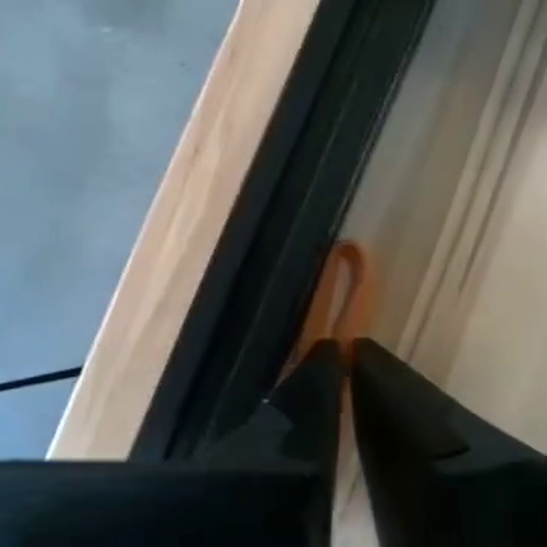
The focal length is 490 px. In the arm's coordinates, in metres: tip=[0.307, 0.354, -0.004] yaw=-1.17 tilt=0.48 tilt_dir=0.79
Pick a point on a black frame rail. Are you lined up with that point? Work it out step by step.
Black frame rail: at (272, 259)
Spot straight below the gripper: (350, 362)
Offset right in the picture ≈ -0.013 m
Offset up in the picture ≈ 0.022 m
Picture right, in the arm's axes = (cos(yaw), sin(yaw)) = (cos(-1.17), sin(-1.17)) = (0.390, -0.921)
Picture up, in the arm's axes = (-sin(yaw), cos(yaw)) = (0.921, 0.390)
Move = offset right · picture right + offset up · picture up = -0.013 · (0.390, -0.921) + 0.022 · (0.921, 0.390) = (0.015, 0.021) m
Goal = tip + move = (0.307, 0.354) + (0.015, 0.021) = (0.322, 0.375) m
Distance to move = √(0.015² + 0.021²) = 0.026 m
Lined up (within 0.02 m)? 0.026 ≥ 0.02, so no
